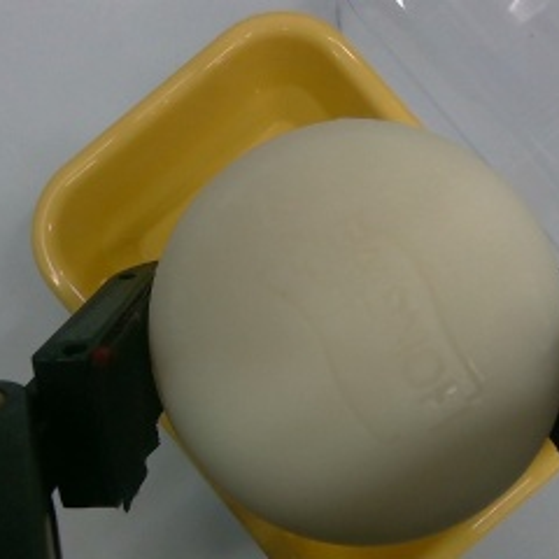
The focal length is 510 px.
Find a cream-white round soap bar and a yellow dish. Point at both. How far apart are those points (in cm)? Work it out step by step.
Cream-white round soap bar: at (362, 334), depth ≈ 7.0 cm
Yellow dish: at (278, 78), depth ≈ 13.8 cm
Offset in the image plane ≈ 6.4 cm
Depth offset = 13.8 - 7.0 = 6.8 cm
Distance = sqrt(offset in the image plane^2 + depth offset^2) = sqrt(6.4^2 + 6.8^2) = 9.3 cm
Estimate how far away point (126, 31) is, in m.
0.159
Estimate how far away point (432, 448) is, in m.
0.069
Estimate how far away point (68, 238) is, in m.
0.129
